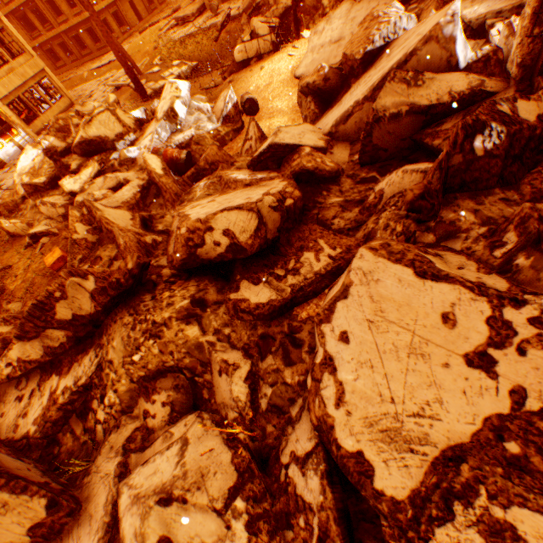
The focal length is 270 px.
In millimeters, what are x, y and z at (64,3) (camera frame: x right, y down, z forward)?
(-21699, -28115, 28516)

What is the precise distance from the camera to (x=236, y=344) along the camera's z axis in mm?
3074

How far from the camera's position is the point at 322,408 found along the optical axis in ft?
7.17

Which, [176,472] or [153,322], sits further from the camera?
[153,322]

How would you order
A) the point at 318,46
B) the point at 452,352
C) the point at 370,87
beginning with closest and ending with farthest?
the point at 452,352 → the point at 370,87 → the point at 318,46

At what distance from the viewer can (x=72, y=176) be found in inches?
299

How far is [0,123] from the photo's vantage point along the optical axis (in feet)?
86.2

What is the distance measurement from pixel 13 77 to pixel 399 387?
28.9 metres

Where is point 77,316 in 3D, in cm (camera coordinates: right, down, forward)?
(-229, 54, 321)

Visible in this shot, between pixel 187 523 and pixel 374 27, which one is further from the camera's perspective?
pixel 374 27

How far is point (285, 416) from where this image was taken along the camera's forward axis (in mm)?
2604

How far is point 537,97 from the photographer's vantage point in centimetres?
298

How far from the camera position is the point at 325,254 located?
11.2 feet

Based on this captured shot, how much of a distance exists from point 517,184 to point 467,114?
70.8 inches

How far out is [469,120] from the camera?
8.30 ft

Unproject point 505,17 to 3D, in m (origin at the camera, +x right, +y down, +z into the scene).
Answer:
(4.45, -4.84, 5.17)

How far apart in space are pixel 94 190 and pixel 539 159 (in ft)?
26.4

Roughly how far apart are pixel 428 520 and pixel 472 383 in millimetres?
916

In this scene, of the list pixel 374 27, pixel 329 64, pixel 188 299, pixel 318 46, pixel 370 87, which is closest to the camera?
pixel 188 299

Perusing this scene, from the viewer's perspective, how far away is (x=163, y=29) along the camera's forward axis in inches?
948

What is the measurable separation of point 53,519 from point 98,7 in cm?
4425

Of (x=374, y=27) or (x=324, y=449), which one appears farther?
(x=374, y=27)

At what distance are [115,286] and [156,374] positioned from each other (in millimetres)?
1111
